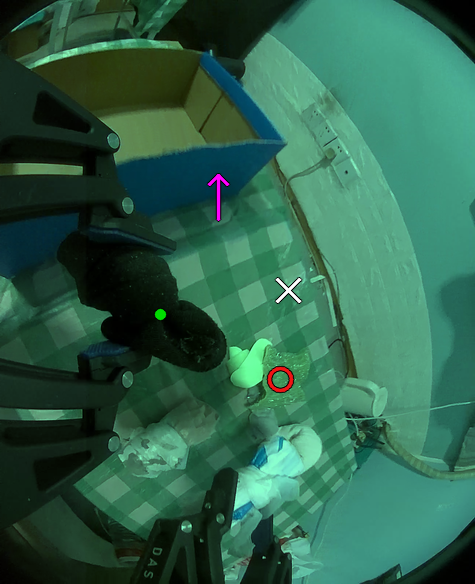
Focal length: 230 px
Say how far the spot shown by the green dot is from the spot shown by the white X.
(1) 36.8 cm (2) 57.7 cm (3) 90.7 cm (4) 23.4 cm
(4) 23.4 cm
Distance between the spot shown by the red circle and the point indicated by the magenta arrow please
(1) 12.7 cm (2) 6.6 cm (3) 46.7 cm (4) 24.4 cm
(4) 24.4 cm
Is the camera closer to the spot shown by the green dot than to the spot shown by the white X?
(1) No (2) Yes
(2) Yes
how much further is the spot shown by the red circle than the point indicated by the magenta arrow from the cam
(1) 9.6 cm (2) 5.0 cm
(2) 5.0 cm
